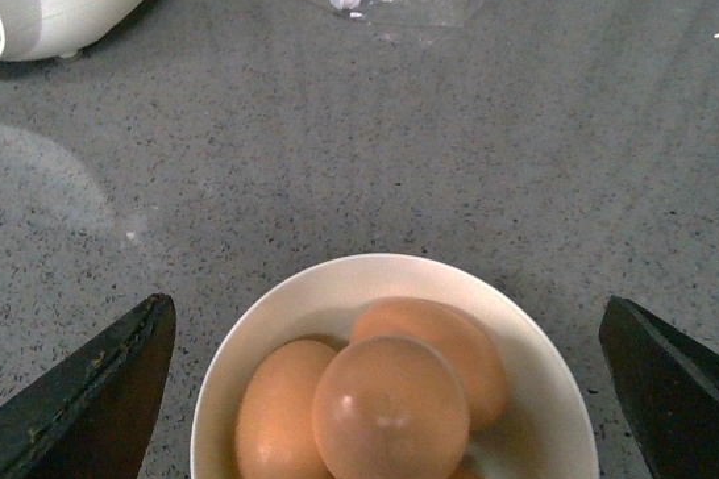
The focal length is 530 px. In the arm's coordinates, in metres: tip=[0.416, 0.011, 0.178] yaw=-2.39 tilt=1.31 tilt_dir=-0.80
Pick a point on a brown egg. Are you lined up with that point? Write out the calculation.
Brown egg: at (426, 320)
Where the gripper would land, going straight down: (376, 396)
Offset right in the picture ~ 0.019 m
Offset up in the picture ~ 0.041 m
Picture right, in the arm's axes = (cos(yaw), sin(yaw)) = (cos(-2.39), sin(-2.39)) = (-0.731, -0.683)
Picture up, in the arm's axes = (-sin(yaw), cos(yaw)) = (0.683, -0.731)
Move = offset right * picture right + offset up * picture up = 0.019 * (-0.731, -0.683) + 0.041 * (0.683, -0.731) = (0.014, -0.043) m
New position = tip + move = (0.416, 0.011) + (0.014, -0.043) = (0.430, -0.032) m
Length of the move = sqrt(0.014**2 + (-0.043)**2) = 0.045 m
Lined up (within 0.02 m)? 0.045 >= 0.02, so no
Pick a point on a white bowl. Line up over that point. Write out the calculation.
White bowl: at (537, 454)
Where the gripper would land, going straight down: (376, 396)
Offset right in the picture ~ 0.053 m
Offset up in the picture ~ 0.004 m
Picture right, in the arm's axes = (cos(yaw), sin(yaw)) = (cos(-2.39), sin(-2.39)) = (-0.731, -0.683)
Picture up, in the arm's axes = (-sin(yaw), cos(yaw)) = (0.683, -0.731)
Move = offset right * picture right + offset up * picture up = 0.053 * (-0.731, -0.683) + 0.004 * (0.683, -0.731) = (-0.036, -0.039) m
New position = tip + move = (0.416, 0.011) + (-0.036, -0.039) = (0.380, -0.028) m
Length of the move = sqrt((-0.036)**2 + (-0.039)**2) = 0.053 m
Lined up to begin with (within 0.02 m)? 0.053 >= 0.02, so no
